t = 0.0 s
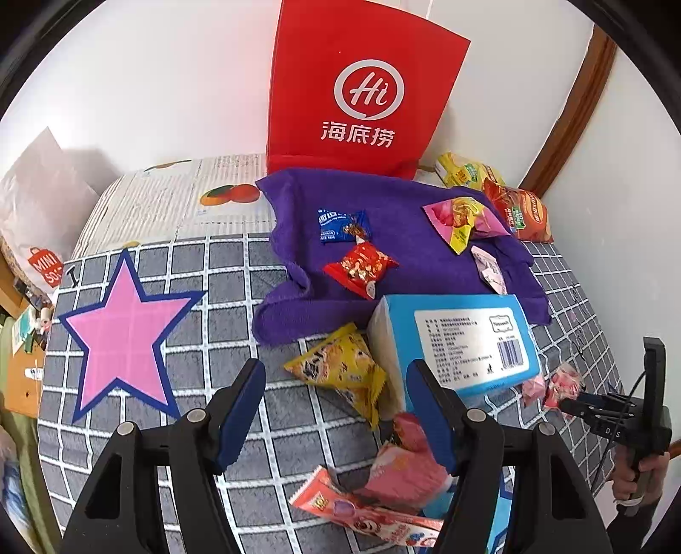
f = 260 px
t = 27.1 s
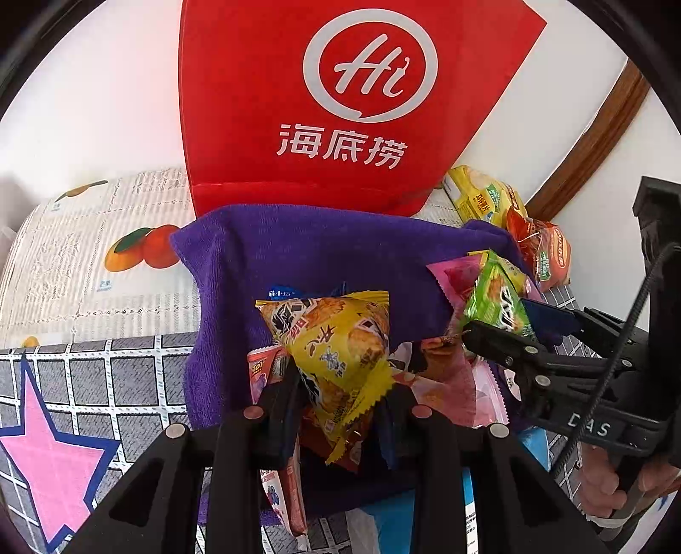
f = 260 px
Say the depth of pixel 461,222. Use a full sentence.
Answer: The depth at pixel 461,222 is 32.3 cm.
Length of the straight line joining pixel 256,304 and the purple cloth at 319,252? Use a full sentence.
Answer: The 3D distance between pixel 256,304 and the purple cloth at 319,252 comes to 8.7 cm.
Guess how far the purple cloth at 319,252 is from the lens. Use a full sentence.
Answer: The depth at the purple cloth at 319,252 is 20.6 cm.
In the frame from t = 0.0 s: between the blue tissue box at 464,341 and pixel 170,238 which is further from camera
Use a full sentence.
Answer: Of the blue tissue box at 464,341 and pixel 170,238, the more distant from the viewpoint is pixel 170,238.
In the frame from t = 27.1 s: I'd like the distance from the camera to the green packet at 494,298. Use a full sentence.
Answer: The z-distance from the camera to the green packet at 494,298 is 17.9 cm.
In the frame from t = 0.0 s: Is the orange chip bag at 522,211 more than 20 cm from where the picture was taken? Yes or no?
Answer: Yes
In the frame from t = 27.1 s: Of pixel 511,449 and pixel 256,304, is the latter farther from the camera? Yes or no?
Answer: Yes
